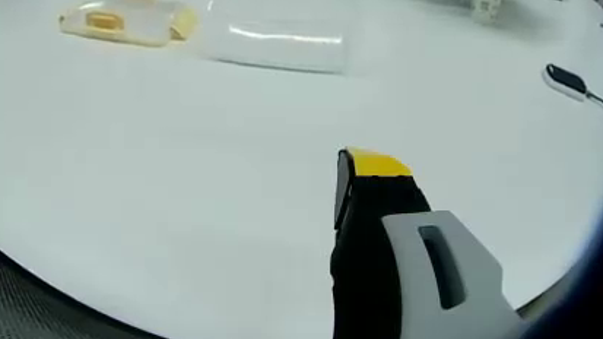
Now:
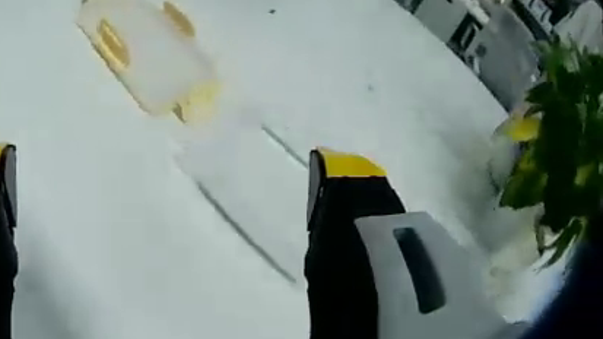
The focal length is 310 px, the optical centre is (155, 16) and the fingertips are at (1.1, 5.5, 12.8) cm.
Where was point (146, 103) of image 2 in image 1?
[151, 41]
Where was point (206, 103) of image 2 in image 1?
[193, 22]
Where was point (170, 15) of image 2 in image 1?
out of view
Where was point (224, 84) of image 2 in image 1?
[195, 10]
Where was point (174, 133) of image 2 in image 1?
[182, 48]
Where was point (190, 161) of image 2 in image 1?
[207, 51]
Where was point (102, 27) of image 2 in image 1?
[91, 17]
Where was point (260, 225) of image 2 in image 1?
[290, 53]
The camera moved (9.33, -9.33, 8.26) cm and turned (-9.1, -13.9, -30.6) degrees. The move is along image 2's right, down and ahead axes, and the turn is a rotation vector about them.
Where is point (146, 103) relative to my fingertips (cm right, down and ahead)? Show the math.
Match in image 1: (151, 41)
Lens distortion: small
With the camera's turn undone = (151, 41) rotated by (9.1, 13.9, 30.6) degrees = (224, 8)
Shift in y = 8 - 103 = -95 px
Pixels from centre = 8 - 16 = -8 px
Depth = (focal length * move down - pixels from centre * move ahead) / shift = (310 * (-9.33) - (-8) * 8.26) / (-95) = (-2892.3 - (-66.08)) / (-95) = -2826.22 / (-95) = 29.7 cm
Right of the camera ≈ -0.9 cm
Down from the camera ≈ 8.5 cm
From the fingertips = (right, down, depth) - fingertips = (-0.9, 8.5, 29.7) - (1.1, 5.5, 12.8) = (-2.0, 3.0, 16.9) cm
If I closed now, would that point be between the fingertips? no
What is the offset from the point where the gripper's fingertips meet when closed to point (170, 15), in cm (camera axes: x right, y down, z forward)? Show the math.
Match in image 1: out of view, so can't triangulate
Estimated depth ≈ 37.7 cm
Right of the camera = (x - centre x) * depth / focal length = (170 - 155) * 37.7 / 310 = 1.8 cm
Down from the camera = (y - centre y) * depth / focal length = (15 - 16) * 37.7 / 310 = -0.1 cm
From the fingertips = (right, down, depth) - fingertips = (1.8, -0.1, 37.7) - (1.1, 5.5, 12.8) = (0.7, -5.6, 24.9) cm
If I closed now, would that point be between the fingertips? no
